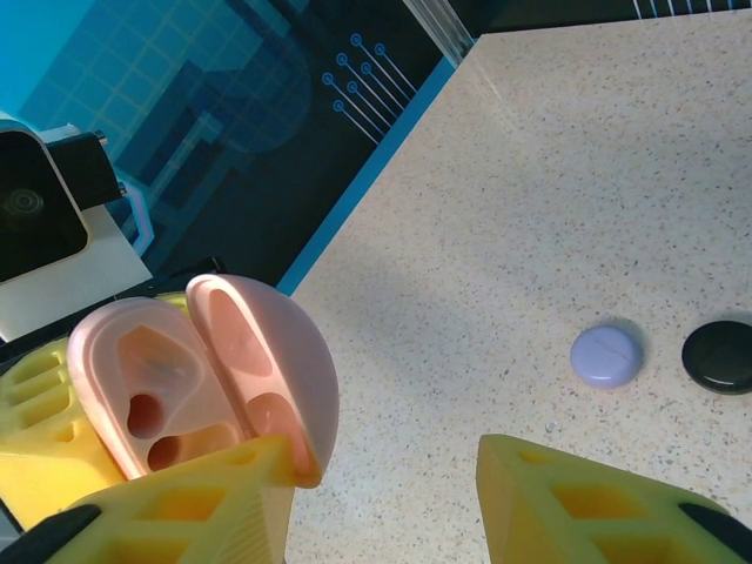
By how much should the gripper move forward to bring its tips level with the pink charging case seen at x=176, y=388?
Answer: 0.6 cm
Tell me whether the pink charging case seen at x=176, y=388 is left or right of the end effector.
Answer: left
